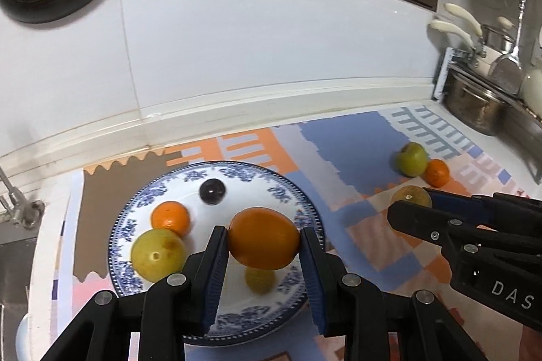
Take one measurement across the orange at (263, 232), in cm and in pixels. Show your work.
Real span ≈ 3.1 cm
Edge pixels: (259, 269), (267, 207)
Span in the image = √((267 − 259)² + (269 − 207)²) = 63 px
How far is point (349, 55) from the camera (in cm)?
41.6
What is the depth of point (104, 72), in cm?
27.5
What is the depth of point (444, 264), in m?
0.207
